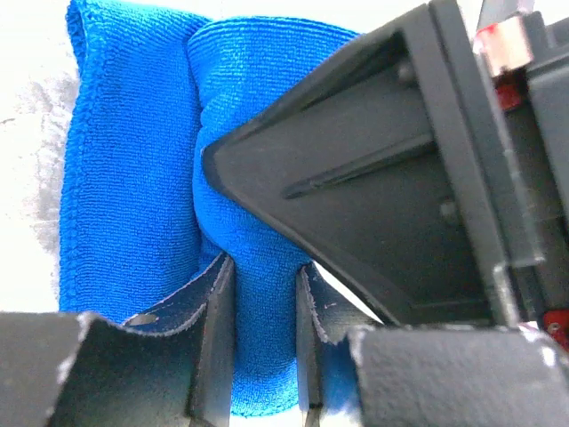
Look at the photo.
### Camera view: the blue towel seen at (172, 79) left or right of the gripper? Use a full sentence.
For alignment with the blue towel, the direction of travel is left.

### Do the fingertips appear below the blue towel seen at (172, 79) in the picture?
Yes.

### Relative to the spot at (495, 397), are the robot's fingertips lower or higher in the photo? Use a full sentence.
In the photo, the robot's fingertips appear higher than the spot at (495, 397).

